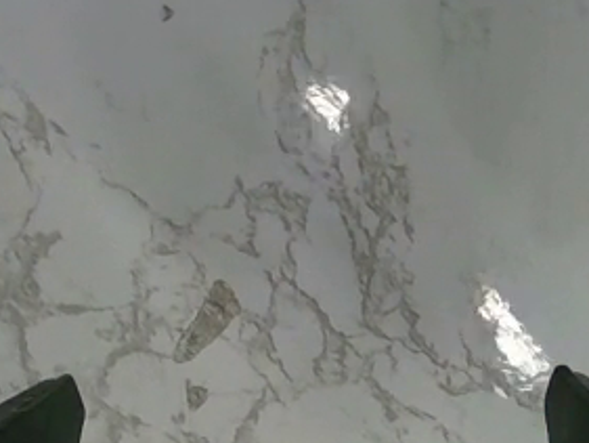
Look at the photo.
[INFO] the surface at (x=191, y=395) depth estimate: 20.6 centimeters
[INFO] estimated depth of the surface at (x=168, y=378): 20.5 centimeters
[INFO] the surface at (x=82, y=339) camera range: 20.5 centimeters
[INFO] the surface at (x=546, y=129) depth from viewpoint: 16.3 centimeters
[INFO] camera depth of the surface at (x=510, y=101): 16.3 centimeters
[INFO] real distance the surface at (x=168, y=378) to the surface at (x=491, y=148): 9.7 centimeters
